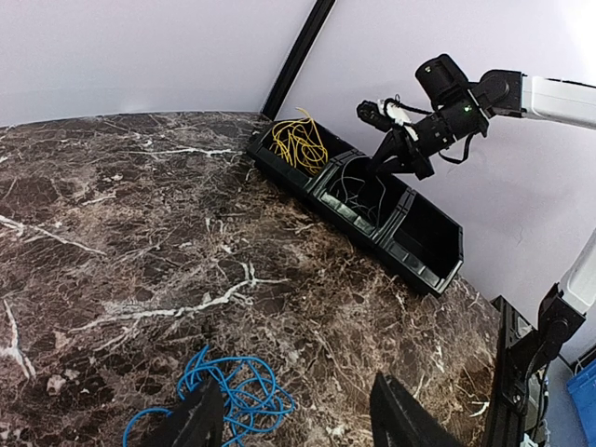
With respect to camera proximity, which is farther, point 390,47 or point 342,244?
point 390,47

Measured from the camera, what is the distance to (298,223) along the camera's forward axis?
450 mm

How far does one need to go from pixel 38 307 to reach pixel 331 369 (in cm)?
26.5

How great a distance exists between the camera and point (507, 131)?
0.513 meters

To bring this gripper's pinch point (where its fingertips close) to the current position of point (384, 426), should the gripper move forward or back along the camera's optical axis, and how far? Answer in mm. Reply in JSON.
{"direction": "back", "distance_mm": 24}

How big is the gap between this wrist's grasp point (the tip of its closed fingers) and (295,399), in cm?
17.6

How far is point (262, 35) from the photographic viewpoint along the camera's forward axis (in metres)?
0.620

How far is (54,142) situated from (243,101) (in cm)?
48.0

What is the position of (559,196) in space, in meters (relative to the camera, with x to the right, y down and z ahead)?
(0.534, -0.057, 0.476)

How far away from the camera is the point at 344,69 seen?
68.5cm

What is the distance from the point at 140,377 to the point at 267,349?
4.54 inches

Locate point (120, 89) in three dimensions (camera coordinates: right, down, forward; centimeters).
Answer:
(-29.3, -23.3, 46.5)

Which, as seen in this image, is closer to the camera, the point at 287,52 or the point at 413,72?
the point at 413,72

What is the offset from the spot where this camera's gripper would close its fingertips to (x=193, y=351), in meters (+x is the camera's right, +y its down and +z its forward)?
(-0.081, 0.048, 0.145)

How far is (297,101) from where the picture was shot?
78.0 centimetres

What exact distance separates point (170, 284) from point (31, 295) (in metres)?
0.129

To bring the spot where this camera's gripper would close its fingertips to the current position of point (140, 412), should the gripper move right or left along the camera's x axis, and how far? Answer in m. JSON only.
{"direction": "left", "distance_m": 0.107}

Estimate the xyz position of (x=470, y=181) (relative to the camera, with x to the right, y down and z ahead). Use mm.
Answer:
(373, -90, 585)

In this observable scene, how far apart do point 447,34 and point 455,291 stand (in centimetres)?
51.5

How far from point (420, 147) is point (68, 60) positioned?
1.802 feet

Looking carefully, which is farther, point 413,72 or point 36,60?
point 413,72

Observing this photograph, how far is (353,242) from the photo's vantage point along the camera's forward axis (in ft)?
1.555

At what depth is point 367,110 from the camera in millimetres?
424

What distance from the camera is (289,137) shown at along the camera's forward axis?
0.508 m

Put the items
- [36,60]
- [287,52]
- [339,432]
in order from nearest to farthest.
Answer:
1. [339,432]
2. [36,60]
3. [287,52]

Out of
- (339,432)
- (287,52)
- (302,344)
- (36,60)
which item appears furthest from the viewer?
(287,52)

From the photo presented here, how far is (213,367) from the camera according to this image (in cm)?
23.2
